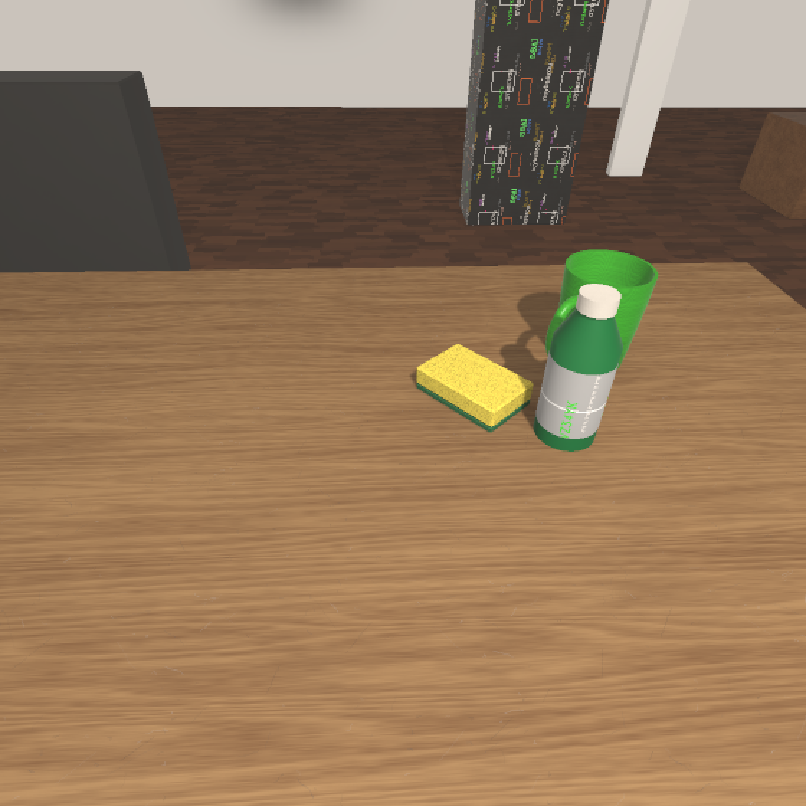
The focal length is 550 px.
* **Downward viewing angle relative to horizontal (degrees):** 39
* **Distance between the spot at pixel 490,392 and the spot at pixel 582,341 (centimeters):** 10.5
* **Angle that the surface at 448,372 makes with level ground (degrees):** 0
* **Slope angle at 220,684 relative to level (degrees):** 0
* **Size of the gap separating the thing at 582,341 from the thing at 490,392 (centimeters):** 1.6
